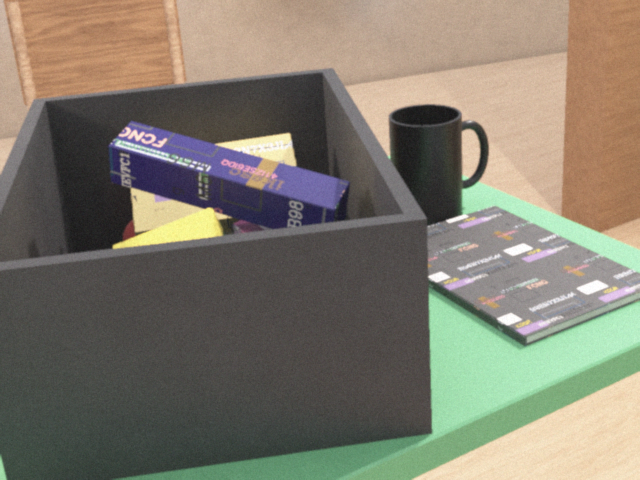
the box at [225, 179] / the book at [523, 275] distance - 303mm.
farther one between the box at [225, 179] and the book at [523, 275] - The book.
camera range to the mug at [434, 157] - 1006mm.
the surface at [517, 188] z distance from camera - 3252mm.
